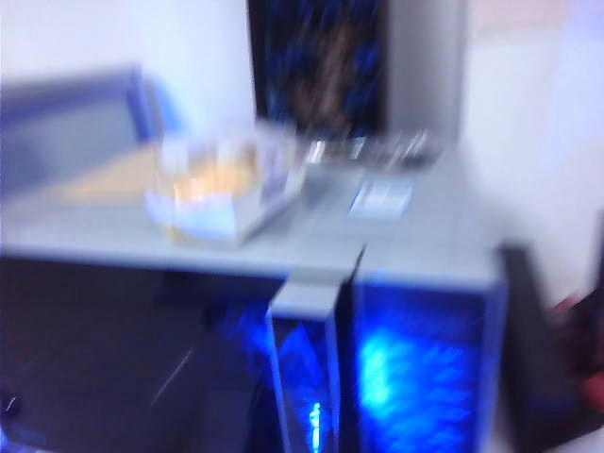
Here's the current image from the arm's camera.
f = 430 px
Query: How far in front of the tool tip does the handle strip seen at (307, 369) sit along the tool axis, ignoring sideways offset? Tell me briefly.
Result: Looks like 4.1 inches.
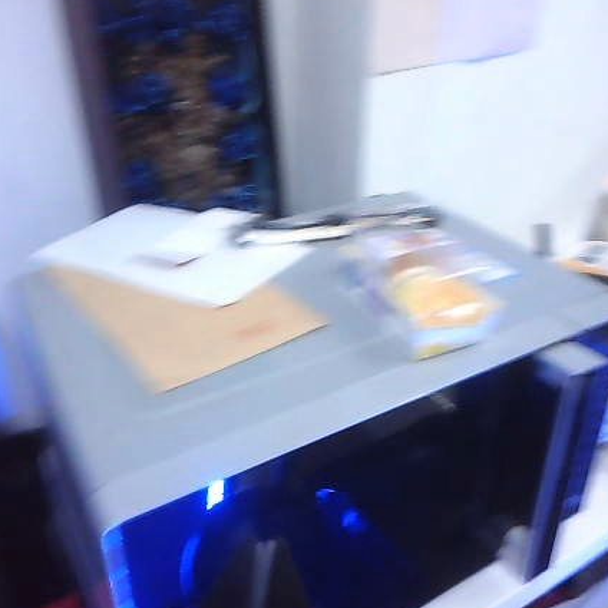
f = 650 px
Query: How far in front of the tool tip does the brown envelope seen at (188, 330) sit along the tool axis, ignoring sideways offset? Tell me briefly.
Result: Looks like 14.0 inches.
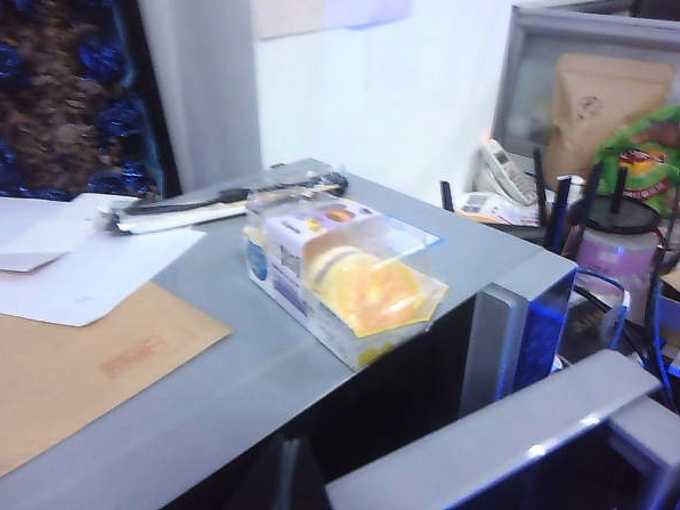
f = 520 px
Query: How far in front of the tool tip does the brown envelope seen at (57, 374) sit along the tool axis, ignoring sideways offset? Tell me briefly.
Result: Looks like 5.6 inches.
